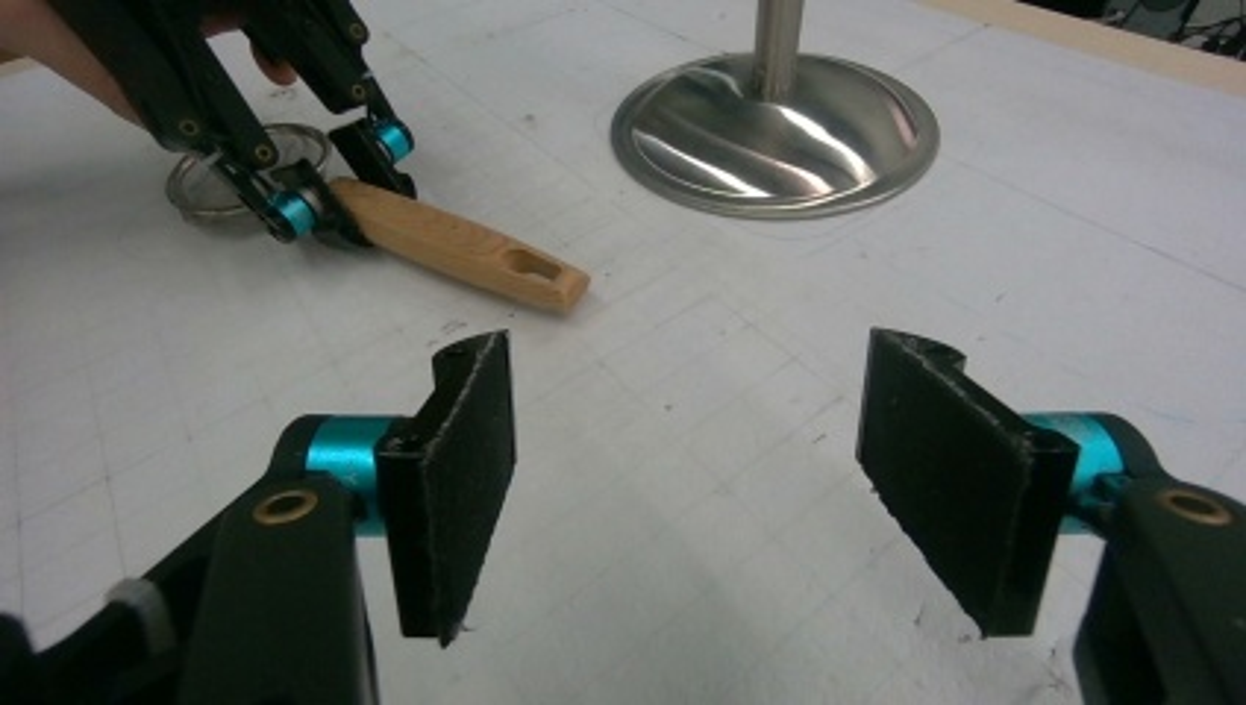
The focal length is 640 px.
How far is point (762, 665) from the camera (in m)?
0.144
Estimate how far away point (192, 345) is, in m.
0.230
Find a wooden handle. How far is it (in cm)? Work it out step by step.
Pixel: (433, 239)
Endpoints: (444, 270), (464, 221)
Span in pixels = sqrt((464 - 444)^2 + (270 - 221)^2) = 53 px
Physical span: about 2.0 cm
Depth = focal length * physical span / span in pixels = 640 * 2.0 / 53 = 24.2 cm
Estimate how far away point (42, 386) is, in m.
0.222
